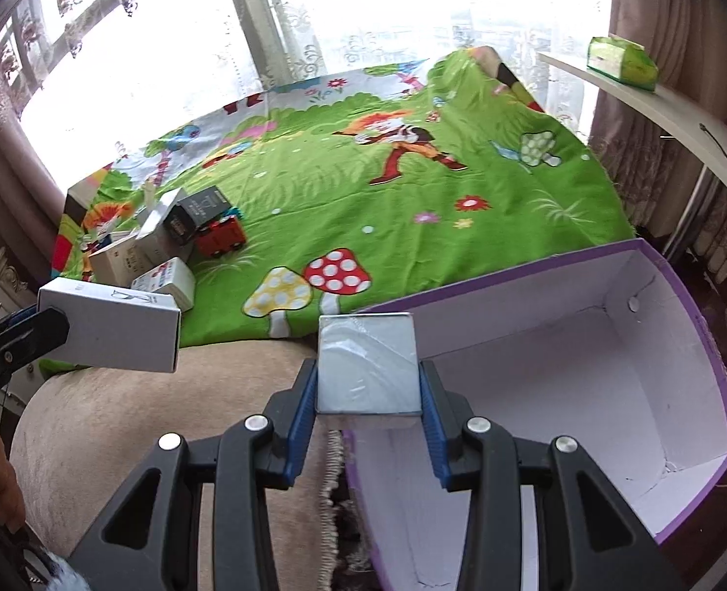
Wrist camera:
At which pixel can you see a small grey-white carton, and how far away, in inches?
column 369, row 365, 4 in

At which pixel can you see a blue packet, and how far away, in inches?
Not in frame

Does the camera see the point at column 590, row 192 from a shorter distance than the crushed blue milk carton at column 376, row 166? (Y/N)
Can't see any crushed blue milk carton

